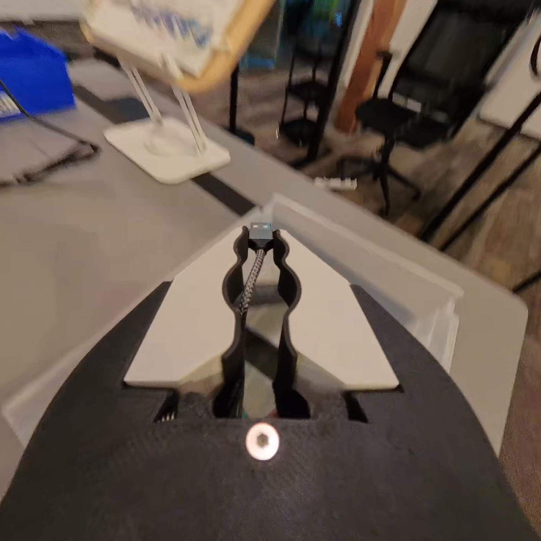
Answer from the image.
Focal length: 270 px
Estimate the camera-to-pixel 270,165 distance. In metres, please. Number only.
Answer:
0.545
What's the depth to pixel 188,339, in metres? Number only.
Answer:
0.074
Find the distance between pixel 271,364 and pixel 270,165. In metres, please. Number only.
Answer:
0.409
